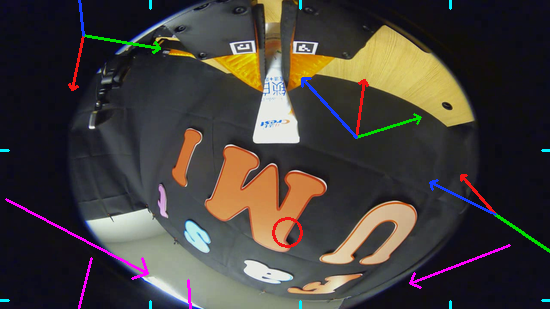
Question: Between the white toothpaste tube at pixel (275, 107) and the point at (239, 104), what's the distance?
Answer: 47.2 cm

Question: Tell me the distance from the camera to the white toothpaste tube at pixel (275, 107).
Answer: 11.9 cm

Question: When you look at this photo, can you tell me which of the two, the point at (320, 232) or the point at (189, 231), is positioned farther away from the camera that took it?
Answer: the point at (189, 231)

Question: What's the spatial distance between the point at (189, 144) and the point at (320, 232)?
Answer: 70.0 cm

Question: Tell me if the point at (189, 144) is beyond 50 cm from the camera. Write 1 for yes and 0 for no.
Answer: 1

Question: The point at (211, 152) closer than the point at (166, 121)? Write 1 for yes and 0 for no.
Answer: 1

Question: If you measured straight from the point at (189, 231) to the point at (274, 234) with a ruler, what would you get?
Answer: 52.1 cm

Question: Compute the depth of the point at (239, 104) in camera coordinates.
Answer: 53.0 cm

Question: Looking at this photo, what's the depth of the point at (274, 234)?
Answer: 38.6 cm

